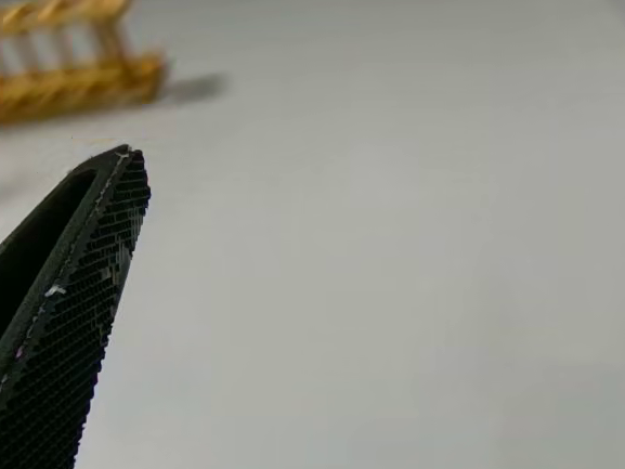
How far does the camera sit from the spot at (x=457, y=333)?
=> 36.1 cm
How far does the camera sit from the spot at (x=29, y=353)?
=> 8.3 cm
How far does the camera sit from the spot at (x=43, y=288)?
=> 9.1 cm
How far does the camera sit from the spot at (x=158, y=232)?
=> 45.9 cm
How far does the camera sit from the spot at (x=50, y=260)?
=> 9.6 cm
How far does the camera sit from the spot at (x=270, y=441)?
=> 33.6 cm
